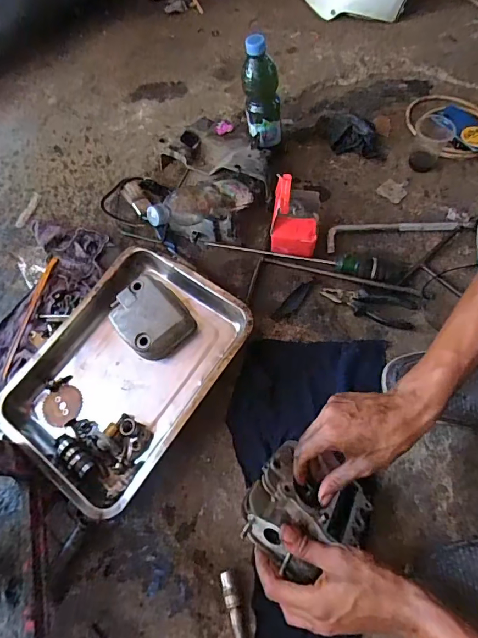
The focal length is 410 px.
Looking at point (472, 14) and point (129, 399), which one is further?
point (472, 14)

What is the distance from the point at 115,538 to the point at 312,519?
28.4 cm

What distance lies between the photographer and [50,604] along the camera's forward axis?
1.885 ft

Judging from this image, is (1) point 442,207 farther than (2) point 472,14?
No

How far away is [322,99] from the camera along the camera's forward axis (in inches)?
35.10

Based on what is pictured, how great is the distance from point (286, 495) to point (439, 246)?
19.77 inches

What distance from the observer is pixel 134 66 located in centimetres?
95.6

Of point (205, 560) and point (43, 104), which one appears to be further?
point (43, 104)

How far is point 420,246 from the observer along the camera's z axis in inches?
28.52

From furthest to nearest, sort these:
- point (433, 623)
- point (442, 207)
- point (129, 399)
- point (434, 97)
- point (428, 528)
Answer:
point (434, 97), point (442, 207), point (129, 399), point (428, 528), point (433, 623)

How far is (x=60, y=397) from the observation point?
2.214ft

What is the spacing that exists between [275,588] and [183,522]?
0.626 ft

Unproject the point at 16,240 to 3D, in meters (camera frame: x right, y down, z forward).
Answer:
(-0.433, -0.157, 0.810)

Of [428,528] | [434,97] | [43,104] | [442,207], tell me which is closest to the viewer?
[428,528]

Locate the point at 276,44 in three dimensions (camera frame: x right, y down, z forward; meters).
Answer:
(0.092, -0.671, 0.945)

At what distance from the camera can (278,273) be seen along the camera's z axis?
0.730 m

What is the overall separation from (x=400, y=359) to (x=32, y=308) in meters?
0.619

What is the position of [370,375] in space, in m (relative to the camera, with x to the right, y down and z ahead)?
(0.200, 0.082, 0.630)

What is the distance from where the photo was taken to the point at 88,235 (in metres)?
0.781

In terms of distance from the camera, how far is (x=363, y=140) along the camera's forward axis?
2.614 feet

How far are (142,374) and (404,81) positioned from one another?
0.863 metres

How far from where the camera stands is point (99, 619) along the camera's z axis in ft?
1.862

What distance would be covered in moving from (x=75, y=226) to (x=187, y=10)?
723 millimetres
